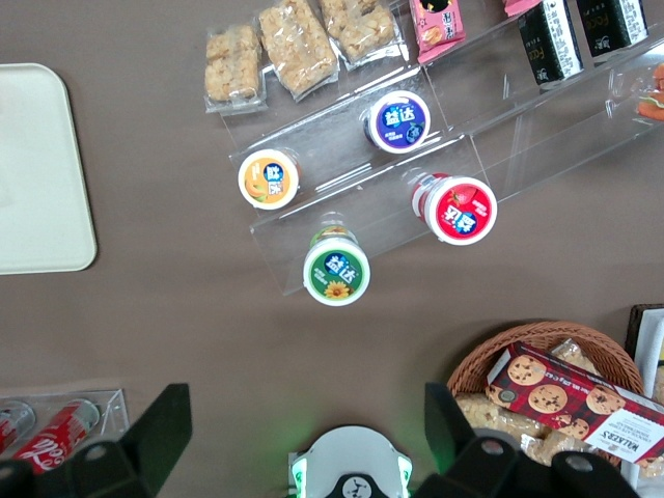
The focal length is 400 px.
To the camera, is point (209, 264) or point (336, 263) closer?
point (336, 263)

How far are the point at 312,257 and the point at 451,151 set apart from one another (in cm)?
30.2

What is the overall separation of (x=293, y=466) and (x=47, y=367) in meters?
0.401

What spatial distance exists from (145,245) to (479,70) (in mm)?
502

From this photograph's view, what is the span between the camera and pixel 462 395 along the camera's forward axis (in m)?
0.581

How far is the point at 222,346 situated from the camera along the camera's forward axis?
23.19 inches

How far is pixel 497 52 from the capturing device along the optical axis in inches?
19.77

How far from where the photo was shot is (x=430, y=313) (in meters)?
0.584

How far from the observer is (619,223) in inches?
21.96

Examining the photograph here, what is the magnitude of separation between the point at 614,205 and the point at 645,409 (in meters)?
0.276

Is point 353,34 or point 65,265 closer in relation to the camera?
point 353,34

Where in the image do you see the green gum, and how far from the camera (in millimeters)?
(336, 273), 326 millimeters

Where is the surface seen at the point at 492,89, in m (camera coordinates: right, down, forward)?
(0.201, -0.207, 0.513)

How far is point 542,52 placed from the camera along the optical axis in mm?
388

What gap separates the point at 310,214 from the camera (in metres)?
0.547

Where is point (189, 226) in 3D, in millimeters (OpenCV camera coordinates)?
(-202, -31, 548)

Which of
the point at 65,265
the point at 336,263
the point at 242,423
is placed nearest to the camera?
the point at 336,263

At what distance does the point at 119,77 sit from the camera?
502 mm
